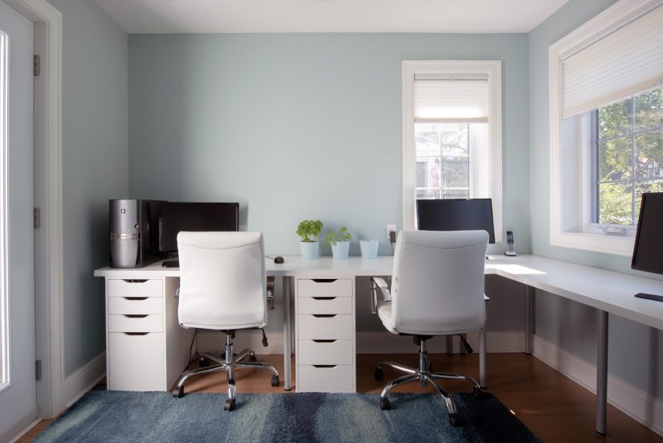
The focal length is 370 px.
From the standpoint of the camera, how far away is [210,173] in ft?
10.0

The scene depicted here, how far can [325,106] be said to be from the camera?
3103 millimetres

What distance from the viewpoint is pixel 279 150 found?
3.09 meters

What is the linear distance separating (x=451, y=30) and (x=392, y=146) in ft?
3.56

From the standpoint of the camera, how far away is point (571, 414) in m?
2.29

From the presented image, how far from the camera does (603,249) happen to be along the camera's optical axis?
2465mm

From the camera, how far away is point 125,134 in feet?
9.74

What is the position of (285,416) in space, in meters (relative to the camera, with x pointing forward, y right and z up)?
(2.18, -0.27, -1.12)

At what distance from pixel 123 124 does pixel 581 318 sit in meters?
3.72

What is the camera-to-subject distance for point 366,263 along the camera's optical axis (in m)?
2.76

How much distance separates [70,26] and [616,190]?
3698 millimetres

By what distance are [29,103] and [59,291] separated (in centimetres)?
109

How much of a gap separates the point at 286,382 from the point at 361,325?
0.90 metres

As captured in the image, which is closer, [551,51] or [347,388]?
[347,388]

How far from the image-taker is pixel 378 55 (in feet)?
10.2

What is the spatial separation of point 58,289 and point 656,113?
11.8 ft

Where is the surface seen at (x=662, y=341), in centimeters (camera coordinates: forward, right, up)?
(210, 173, -63)

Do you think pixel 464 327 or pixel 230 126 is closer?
pixel 464 327

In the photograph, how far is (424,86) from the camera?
3183mm

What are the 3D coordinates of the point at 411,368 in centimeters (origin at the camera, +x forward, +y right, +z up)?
(261, 54, -100)

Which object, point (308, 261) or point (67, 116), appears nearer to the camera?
point (67, 116)
